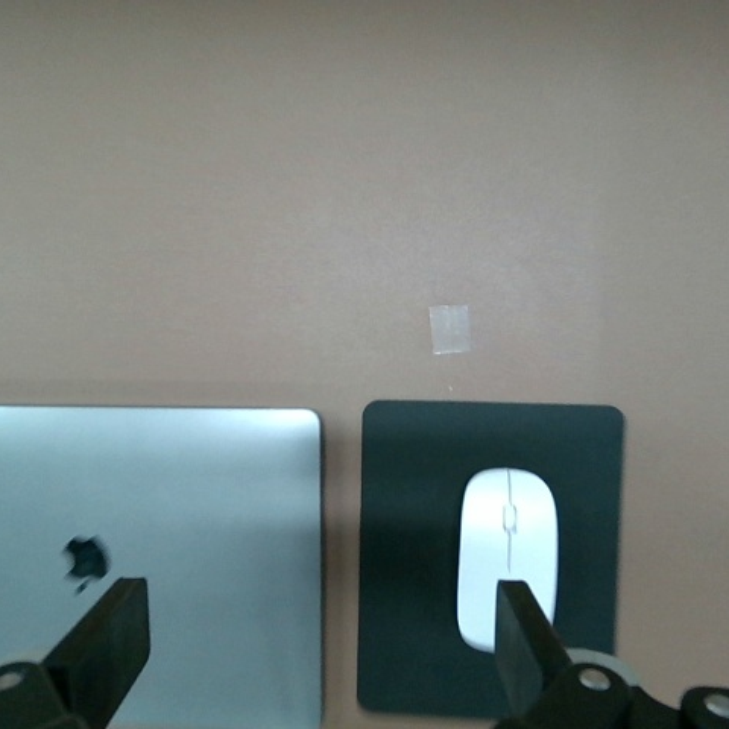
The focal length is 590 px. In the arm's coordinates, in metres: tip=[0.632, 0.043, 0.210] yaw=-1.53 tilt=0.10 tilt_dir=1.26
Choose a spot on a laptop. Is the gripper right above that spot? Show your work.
Laptop: at (97, 501)
Where the gripper would land: (375, 450)
Gap right in the image ≈ -0.180 m
Gap up in the image ≈ -0.033 m
Image right, in the arm's axes = (cos(yaw), sin(yaw)) = (cos(-1.53), sin(-1.53)) = (0.041, -0.999)
Image up, in the arm's axes = (-sin(yaw), cos(yaw)) = (0.999, 0.041)
Move = gap right * image right + gap up * image up = -0.180 * (0.041, -0.999) + (-0.033) * (0.999, 0.041) = (-0.040, 0.178) m
Target = tip + move = (0.632, 0.043) + (-0.040, 0.178) = (0.592, 0.221) m
Length of the move = sqrt((-0.040)^2 + 0.178^2) = 0.182 m
Lined up (within 0.02 m)? 0.182 >= 0.02, so no
